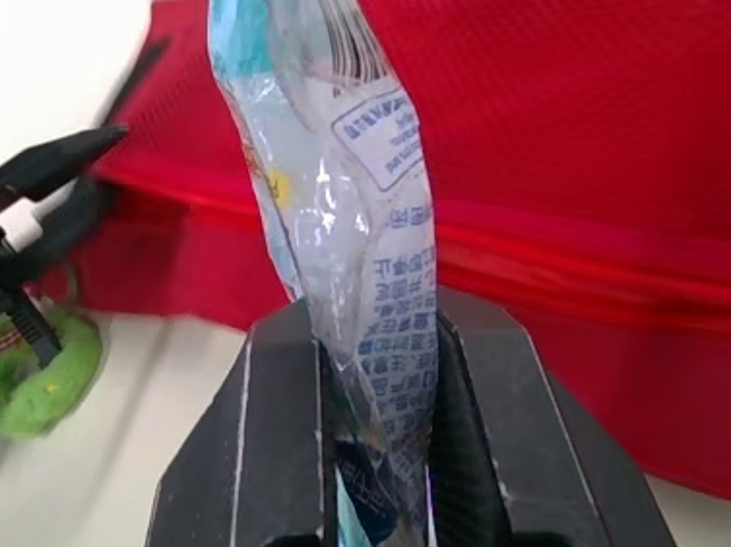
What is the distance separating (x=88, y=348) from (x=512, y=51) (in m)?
0.197

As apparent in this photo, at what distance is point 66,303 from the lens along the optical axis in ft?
1.042

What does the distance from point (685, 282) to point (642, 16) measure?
0.263 feet

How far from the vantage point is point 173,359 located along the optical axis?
0.273 m

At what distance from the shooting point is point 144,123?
32.7 cm

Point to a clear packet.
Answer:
(315,82)

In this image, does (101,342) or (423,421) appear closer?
(423,421)

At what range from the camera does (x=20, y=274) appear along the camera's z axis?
27.6 centimetres

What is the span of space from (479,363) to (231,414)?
24 millimetres

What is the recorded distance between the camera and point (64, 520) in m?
0.272

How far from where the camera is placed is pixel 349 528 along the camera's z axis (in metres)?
0.081

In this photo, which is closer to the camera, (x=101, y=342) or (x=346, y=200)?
(x=346, y=200)

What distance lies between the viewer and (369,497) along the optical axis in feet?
0.253

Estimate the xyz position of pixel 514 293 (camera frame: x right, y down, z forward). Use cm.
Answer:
(3.8, 0.5, 19.7)

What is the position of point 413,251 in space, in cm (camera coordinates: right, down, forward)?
(0.4, -0.2, 6.9)

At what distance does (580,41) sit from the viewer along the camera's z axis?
0.712ft

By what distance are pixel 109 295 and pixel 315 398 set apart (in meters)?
0.259
